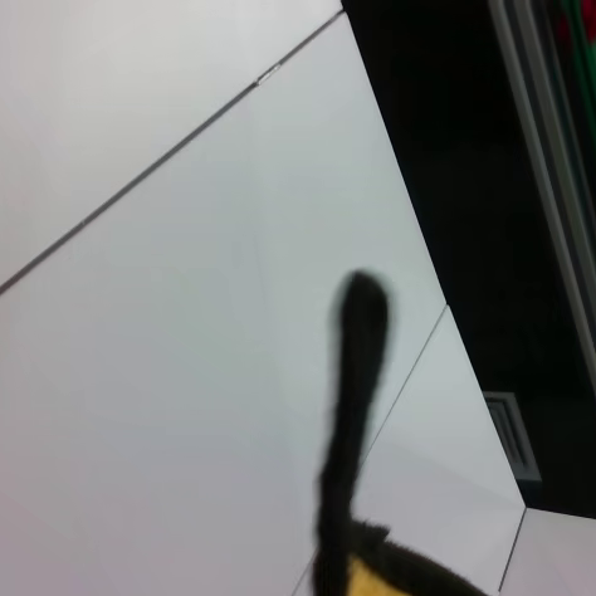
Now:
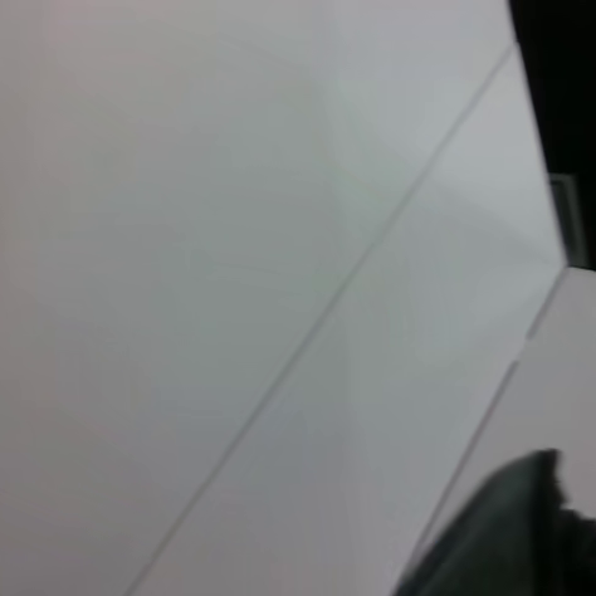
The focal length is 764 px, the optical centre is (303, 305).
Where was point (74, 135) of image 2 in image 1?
[27, 461]
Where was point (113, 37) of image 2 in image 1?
[72, 358]
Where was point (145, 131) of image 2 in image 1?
[101, 444]
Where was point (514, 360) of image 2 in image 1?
out of view
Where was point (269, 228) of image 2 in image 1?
[229, 521]
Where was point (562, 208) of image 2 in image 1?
[509, 424]
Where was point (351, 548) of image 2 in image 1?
out of view
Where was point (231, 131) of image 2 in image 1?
[189, 429]
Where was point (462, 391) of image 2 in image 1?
out of view
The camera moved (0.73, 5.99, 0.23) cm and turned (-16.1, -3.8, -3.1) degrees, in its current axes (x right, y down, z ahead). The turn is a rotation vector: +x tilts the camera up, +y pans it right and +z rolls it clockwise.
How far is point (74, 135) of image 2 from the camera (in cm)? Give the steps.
Match in image 1: (27, 461)
Lens distortion: small
Corrected for the turn = (27, 461) rotated by (16.1, 3.8, 3.1) degrees = (85, 230)
Disparity in y = 230 - 135 = 95 px
Pixels from centre = 230 - 305 = -75 px
Depth = (focal length * move down - pixels from centre * move ahead) / disparity = (764 * 5.99 - (-75) * 0.23) / 95 = (4576.36 - (-17.25)) / 95 = 4593.61 / 95 = 48.4 cm
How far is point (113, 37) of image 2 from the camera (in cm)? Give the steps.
Match in image 1: (72, 358)
Lens distortion: small
Corrected for the turn = (72, 358) rotated by (16.1, 3.8, 3.1) degrees = (125, 130)
Disparity in y = 130 - 37 = 93 px
Pixels from centre = 130 - 305 = -175 px
Depth = (focal length * move down - pixels from centre * move ahead) / disparity = (764 * 5.99 - (-175) * 0.23) / 93 = (4576.36 - (-40.25)) / 93 = 4616.61 / 93 = 49.6 cm
